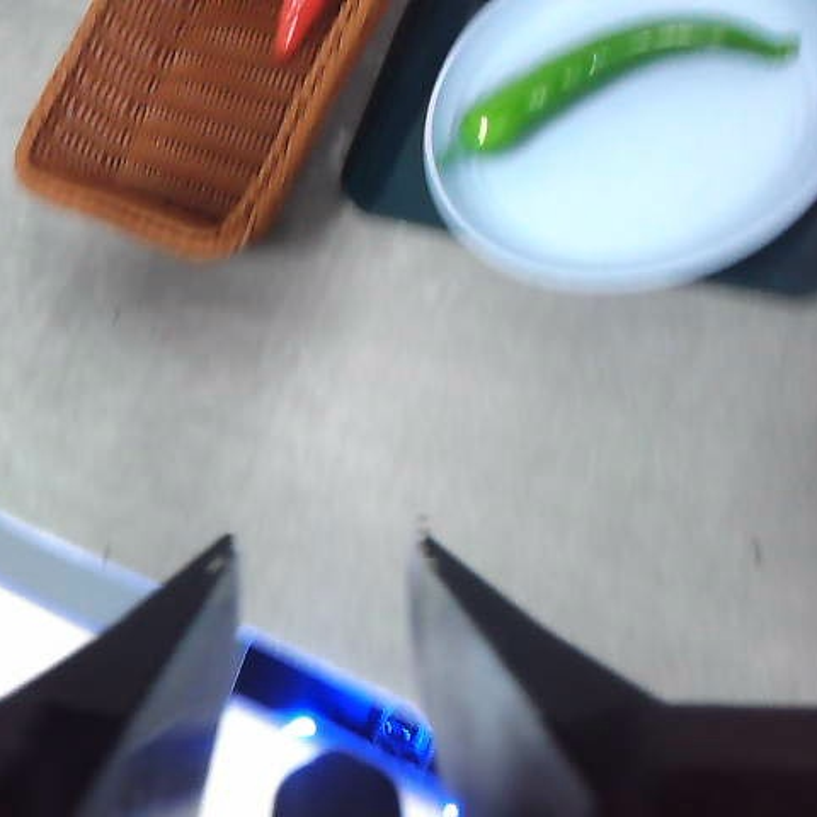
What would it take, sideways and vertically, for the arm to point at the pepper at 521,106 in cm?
right 10.1, then up 7.3
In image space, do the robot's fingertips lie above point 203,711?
yes
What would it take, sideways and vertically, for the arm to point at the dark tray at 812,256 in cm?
right 22.4, then up 0.8
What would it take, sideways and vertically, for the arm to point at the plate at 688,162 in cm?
right 18.1, then up 4.6
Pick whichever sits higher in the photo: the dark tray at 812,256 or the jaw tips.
the dark tray at 812,256
